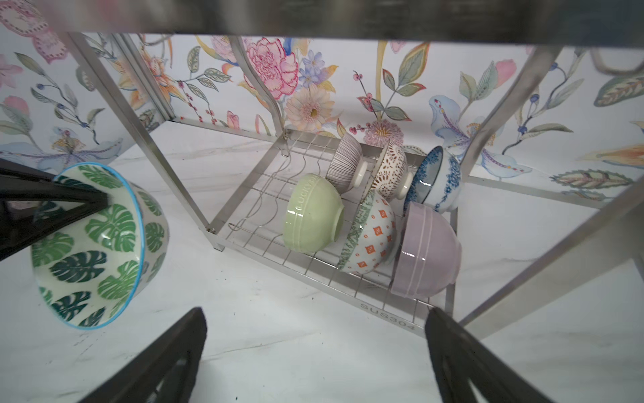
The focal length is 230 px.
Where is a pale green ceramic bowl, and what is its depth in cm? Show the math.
Position in the image: (314, 217)
Edges: (306, 252), (323, 178)
Span in pixels = sqrt((323 - 306)^2 + (252 - 178)^2) = 76 px
Actual span ≈ 10.1 cm
Depth = focal length * actual span / span in pixels = 230 * 10.1 / 76 = 30.6 cm
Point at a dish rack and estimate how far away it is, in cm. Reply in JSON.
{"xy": [245, 227], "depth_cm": 44.7}
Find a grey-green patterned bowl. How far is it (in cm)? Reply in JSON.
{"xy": [97, 261], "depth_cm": 21.5}
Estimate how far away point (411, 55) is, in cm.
41.0
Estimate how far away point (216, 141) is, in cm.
64.7
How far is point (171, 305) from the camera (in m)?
0.36
